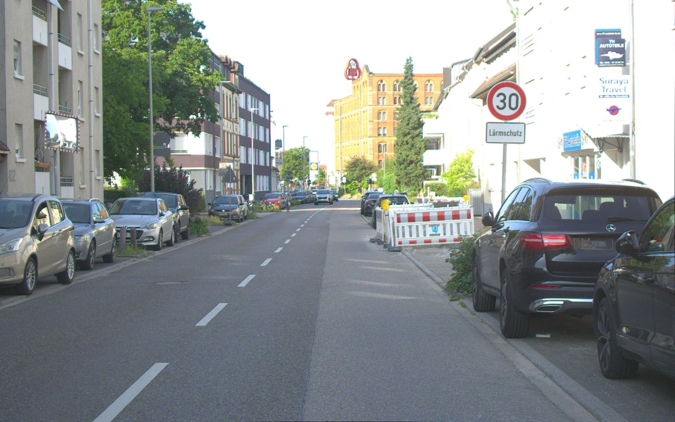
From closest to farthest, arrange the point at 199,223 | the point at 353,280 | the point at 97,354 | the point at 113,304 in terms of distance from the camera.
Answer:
1. the point at 97,354
2. the point at 113,304
3. the point at 353,280
4. the point at 199,223

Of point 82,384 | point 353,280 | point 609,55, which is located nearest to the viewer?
point 82,384

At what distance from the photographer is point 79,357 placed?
11222mm

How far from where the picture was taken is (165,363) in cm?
1068

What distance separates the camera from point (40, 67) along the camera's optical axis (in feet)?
137

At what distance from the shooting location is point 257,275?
70.2ft

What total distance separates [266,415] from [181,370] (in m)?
2.10

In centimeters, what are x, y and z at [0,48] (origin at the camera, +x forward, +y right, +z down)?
(3870, -1076, -504)

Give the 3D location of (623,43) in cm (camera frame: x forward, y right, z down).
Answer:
(2996, 718, -404)

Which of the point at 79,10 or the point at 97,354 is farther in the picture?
the point at 79,10

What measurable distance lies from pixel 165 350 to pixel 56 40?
34.4 meters

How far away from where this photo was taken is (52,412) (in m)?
8.41

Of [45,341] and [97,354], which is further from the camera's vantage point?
[45,341]

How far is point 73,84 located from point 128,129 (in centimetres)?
1683

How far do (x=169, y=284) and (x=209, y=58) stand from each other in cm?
5823

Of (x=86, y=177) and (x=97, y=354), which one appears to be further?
(x=86, y=177)

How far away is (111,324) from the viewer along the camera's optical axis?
13938 mm

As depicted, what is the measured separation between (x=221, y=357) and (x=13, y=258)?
8.11 m

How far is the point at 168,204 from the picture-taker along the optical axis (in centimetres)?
3419

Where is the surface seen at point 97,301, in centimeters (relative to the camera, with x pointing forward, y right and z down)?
(1708, -337, 134)

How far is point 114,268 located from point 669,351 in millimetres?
17889

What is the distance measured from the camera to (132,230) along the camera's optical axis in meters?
32.7

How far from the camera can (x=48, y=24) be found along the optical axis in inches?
1688
